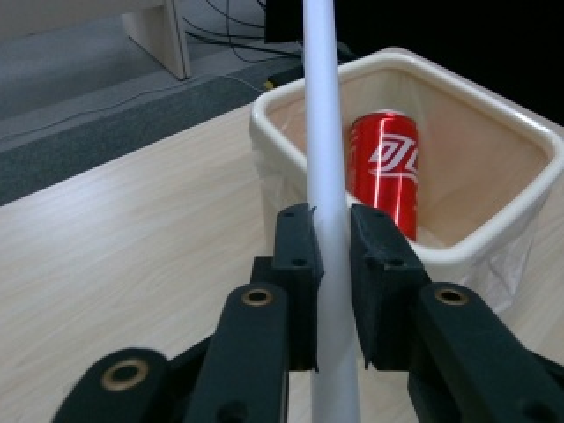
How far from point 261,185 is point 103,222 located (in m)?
0.194

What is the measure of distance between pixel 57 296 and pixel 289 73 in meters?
1.601

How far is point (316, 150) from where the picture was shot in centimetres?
11.6

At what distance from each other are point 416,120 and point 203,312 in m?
0.236

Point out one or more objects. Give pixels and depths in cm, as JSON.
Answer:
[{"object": "white stick", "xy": [328, 168], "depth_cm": 11.1}]

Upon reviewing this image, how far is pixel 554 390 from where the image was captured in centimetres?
4.8

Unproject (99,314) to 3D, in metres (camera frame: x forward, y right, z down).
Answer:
(0.305, -0.143, 0.081)

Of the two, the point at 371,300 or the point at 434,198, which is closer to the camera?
the point at 371,300

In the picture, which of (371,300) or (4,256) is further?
(4,256)

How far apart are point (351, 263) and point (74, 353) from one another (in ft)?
0.884

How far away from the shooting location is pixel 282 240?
0.282ft

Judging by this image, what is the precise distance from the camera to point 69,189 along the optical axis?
0.392 meters

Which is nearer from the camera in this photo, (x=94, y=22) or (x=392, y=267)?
(x=392, y=267)

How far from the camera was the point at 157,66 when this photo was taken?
1798mm

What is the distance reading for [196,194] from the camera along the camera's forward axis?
0.392 m

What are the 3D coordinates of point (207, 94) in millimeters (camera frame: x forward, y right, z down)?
(1654, -319, -504)

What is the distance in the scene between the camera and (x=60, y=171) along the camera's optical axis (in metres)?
1.325

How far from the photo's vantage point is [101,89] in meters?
1.659
